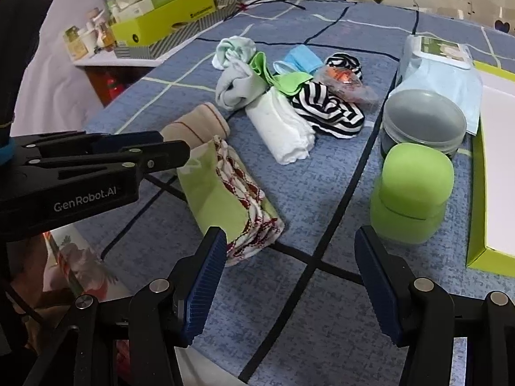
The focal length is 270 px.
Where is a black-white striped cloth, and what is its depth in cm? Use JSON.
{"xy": [337, 117], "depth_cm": 25.2}
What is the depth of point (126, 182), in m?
0.114
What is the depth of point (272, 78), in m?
0.298
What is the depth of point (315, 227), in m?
0.207
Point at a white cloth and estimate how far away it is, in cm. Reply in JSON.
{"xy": [285, 133], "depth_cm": 25.5}
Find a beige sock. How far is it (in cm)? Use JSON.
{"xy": [202, 123], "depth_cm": 25.7}
